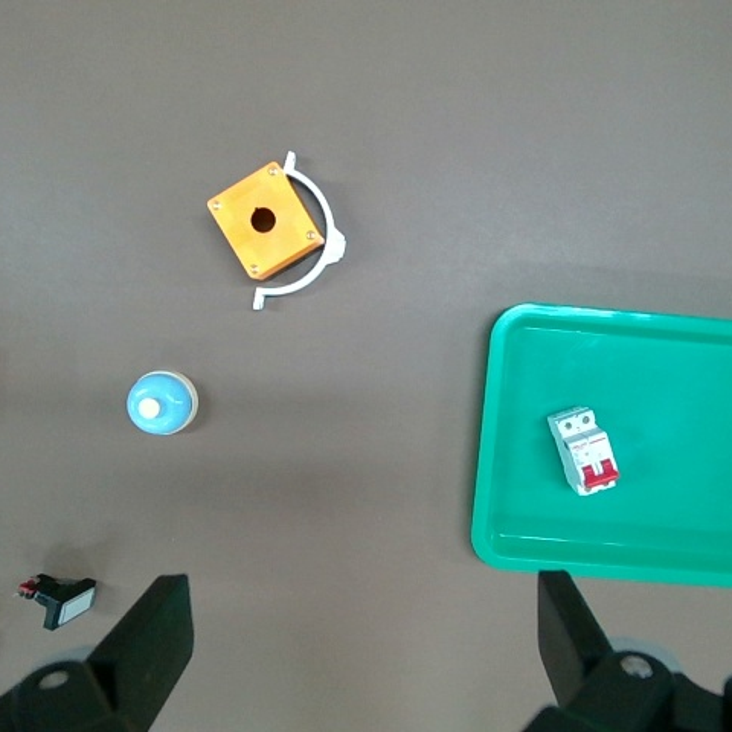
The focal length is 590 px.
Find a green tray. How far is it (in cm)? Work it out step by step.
Location: (709, 404)
Edge pixels: (641, 580), (663, 315)
Span in the image = sqrt((663 - 641)^2 + (580 - 315)^2) = 266 px
Actual span: about 26.2 cm
Distance = focal length * actual span / span in the image = 590 * 26.2 / 266 = 58.1 cm
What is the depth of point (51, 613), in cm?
55.5
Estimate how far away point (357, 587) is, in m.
0.611
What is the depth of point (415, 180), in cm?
56.9
